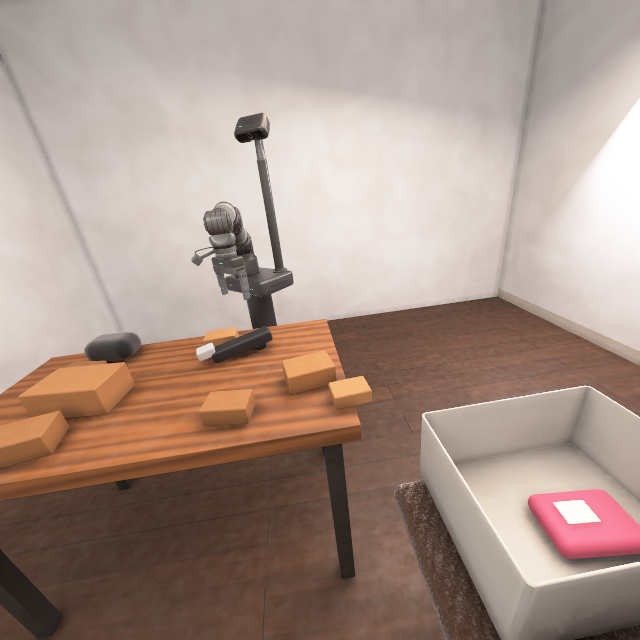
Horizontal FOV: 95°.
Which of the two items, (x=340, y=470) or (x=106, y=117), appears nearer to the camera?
(x=340, y=470)

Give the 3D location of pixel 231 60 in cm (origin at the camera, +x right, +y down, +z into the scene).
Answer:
(-63.7, -186.8, 209.0)

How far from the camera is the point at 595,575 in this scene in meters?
0.435

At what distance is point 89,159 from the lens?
223.0cm

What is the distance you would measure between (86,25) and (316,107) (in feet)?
5.231

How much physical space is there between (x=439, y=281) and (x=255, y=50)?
8.010 feet

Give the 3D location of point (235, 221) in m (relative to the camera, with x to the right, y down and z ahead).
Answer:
(-0.331, -0.386, 1.137)

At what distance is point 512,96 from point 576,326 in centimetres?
192.6

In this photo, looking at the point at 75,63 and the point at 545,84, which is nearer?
the point at 75,63

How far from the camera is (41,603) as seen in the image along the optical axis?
929 mm

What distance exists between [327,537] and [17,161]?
9.649 feet

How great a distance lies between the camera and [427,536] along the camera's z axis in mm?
700

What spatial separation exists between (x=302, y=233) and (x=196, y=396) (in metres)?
2.043

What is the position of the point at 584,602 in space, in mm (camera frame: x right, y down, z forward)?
(424, 453, 466)

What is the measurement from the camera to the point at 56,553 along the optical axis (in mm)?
1185

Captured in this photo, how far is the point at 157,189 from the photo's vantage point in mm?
2360

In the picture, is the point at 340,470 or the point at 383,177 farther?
the point at 383,177

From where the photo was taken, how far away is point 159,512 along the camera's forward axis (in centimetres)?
129.8

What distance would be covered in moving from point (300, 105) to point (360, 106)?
47.2cm

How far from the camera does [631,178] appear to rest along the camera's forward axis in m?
1.758

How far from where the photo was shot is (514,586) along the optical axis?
1.524ft
